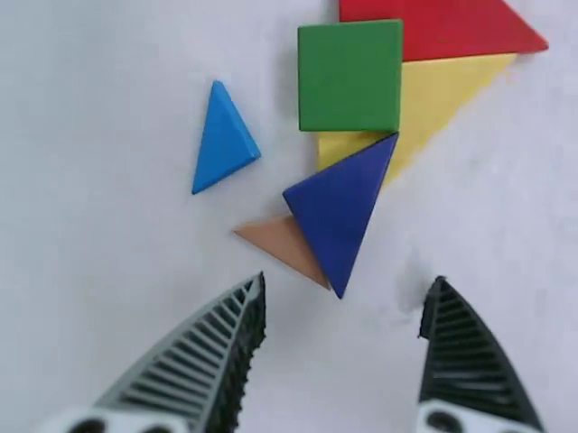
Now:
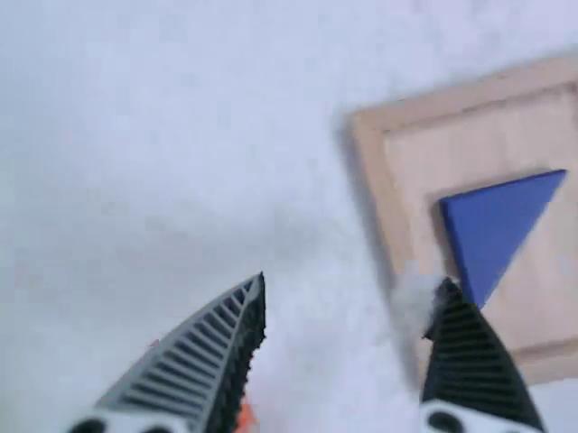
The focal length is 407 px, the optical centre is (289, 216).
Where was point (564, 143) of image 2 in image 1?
out of view
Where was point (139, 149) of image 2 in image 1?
out of view
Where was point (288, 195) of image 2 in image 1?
out of view
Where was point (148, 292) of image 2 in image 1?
out of view
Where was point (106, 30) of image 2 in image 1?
out of view
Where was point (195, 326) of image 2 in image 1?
on the gripper
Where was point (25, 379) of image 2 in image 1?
[543, 159]
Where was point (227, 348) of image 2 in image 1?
on the gripper
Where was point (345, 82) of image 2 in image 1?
out of view
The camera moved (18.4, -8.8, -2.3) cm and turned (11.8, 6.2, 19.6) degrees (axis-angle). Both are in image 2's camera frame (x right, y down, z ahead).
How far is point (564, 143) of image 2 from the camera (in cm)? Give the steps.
Match in image 1: out of view, so can't triangulate
Depth by eye: about 15.6 cm
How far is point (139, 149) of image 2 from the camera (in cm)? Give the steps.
Match in image 1: out of view, so can't triangulate
Depth by eye: about 16.9 cm
